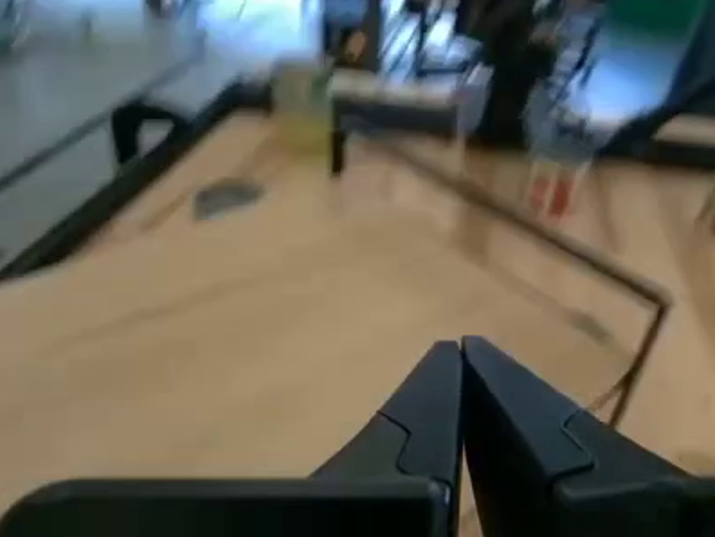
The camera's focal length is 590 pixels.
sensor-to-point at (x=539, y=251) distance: 54.5 cm.
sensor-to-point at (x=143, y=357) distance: 22.6 cm.
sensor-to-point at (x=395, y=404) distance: 7.6 cm.
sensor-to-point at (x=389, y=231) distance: 30.1 cm.
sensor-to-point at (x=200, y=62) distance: 337.7 cm.
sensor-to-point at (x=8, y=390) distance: 21.2 cm.
